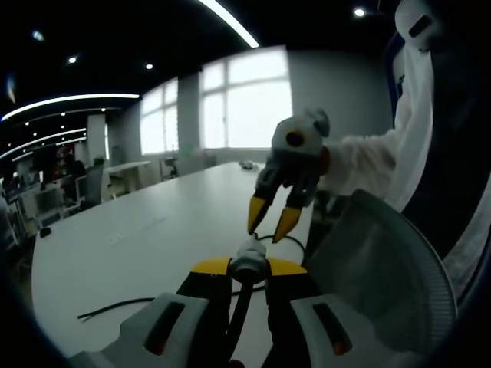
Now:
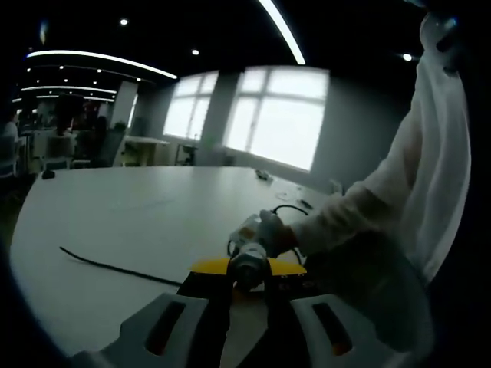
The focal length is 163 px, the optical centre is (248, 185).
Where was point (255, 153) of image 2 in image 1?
[234, 146]
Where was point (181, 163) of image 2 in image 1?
[167, 177]
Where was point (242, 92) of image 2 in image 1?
[205, 91]
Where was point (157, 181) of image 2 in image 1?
[148, 202]
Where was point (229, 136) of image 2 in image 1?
[204, 137]
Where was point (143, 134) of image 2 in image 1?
[123, 161]
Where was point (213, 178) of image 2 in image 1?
[200, 182]
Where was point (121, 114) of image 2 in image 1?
[96, 149]
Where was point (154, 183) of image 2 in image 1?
[145, 205]
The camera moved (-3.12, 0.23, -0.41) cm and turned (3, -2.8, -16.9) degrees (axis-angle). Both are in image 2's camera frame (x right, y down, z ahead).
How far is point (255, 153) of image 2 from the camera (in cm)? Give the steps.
Match in image 1: (234, 146)
Lens distortion: small
Corrected for the turn = (234, 146) rotated by (-3, 2.8, 16.9) degrees = (253, 154)
Parallax in x = 253 − 255 = -2 px, too small to triangulate
Estimated depth ≈ 268.6 cm
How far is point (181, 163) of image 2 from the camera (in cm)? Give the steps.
Match in image 1: (167, 177)
Lens distortion: too large to triangulate
Estimated depth ≈ 312.7 cm
